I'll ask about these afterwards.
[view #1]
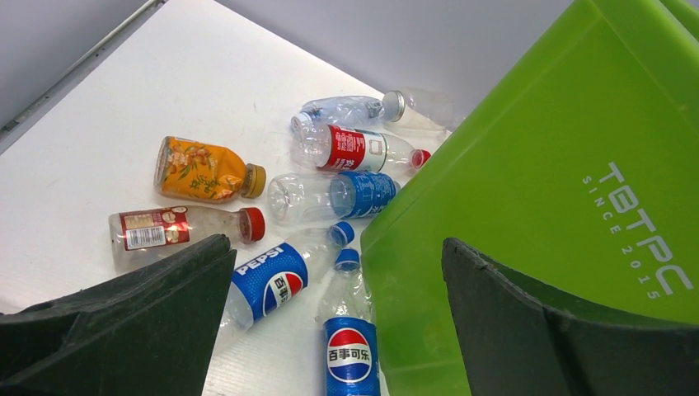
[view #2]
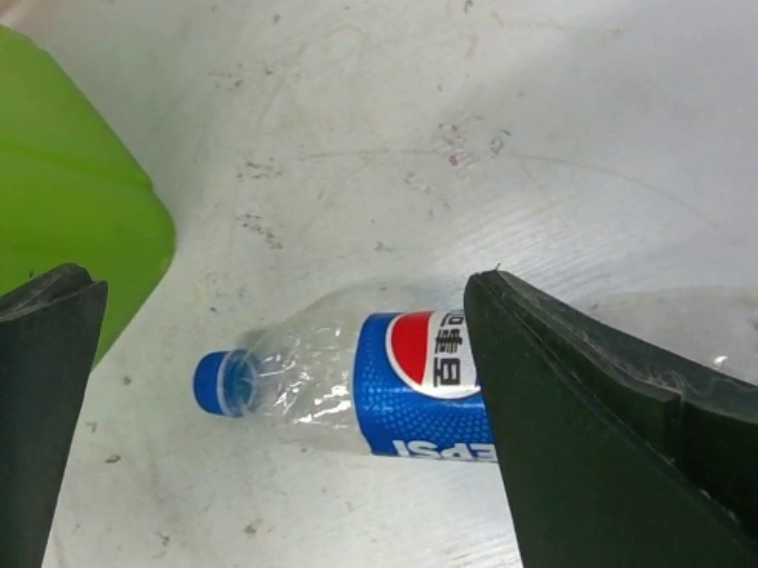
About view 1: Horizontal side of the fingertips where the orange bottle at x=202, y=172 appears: left
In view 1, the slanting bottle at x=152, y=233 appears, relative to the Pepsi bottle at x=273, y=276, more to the left.
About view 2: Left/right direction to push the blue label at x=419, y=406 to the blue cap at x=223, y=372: left.
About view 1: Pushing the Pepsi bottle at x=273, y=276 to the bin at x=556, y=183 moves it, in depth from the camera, closer
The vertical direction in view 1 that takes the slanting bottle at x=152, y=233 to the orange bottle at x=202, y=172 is up.
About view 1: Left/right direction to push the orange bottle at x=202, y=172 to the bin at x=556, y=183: right.
